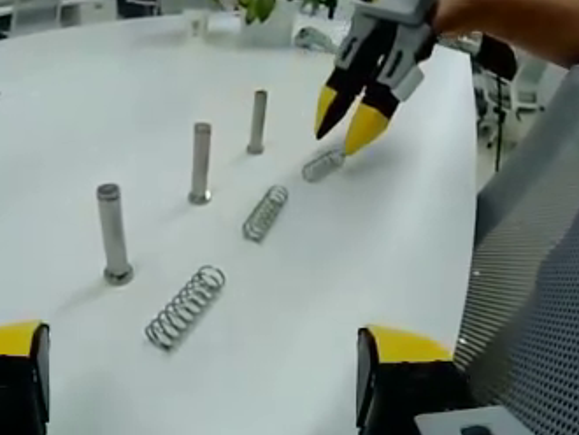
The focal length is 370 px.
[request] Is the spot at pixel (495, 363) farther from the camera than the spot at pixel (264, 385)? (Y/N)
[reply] Y
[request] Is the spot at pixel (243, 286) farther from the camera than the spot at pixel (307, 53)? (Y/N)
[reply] N
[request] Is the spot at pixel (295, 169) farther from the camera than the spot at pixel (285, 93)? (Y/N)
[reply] N
